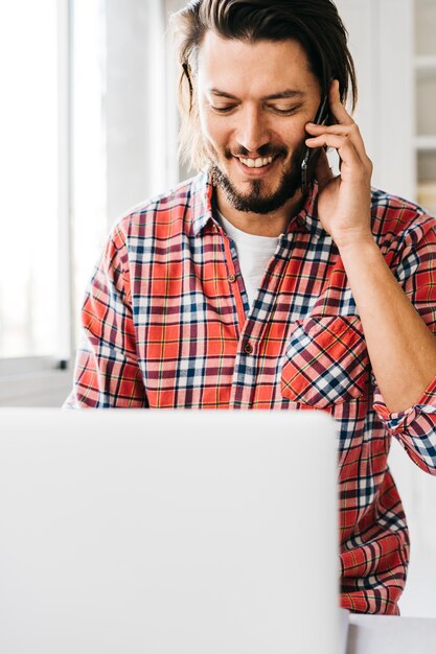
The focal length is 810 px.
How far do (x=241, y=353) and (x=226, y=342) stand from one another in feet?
0.13

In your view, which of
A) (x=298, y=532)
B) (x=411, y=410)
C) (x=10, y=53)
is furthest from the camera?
(x=10, y=53)

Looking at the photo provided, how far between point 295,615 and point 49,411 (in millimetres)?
200

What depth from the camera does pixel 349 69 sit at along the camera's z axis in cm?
128

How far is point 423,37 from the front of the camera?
105 inches

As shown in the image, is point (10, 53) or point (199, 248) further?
point (10, 53)

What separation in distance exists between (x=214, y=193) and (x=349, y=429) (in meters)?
0.44

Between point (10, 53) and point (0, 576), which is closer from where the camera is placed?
point (0, 576)

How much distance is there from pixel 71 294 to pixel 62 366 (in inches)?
7.6

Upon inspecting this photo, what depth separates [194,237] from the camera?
1274 millimetres

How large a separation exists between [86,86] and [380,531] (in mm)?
1576

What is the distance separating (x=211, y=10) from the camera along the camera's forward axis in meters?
1.22

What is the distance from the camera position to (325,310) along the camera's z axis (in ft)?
3.92

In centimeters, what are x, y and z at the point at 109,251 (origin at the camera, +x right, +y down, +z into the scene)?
(-17, -12, 125)

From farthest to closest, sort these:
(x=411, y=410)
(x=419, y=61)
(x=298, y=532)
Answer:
1. (x=419, y=61)
2. (x=411, y=410)
3. (x=298, y=532)

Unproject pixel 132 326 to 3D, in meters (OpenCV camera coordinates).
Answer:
(-0.13, 0.00, 1.23)

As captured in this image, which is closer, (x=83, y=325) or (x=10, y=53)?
(x=83, y=325)

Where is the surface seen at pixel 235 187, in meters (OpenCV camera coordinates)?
(0.03, -0.21, 1.22)

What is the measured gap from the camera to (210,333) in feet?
3.96

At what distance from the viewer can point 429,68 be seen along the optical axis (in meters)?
2.62

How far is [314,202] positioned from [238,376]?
310mm

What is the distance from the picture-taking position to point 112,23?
2.42 metres

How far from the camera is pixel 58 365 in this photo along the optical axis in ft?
6.75
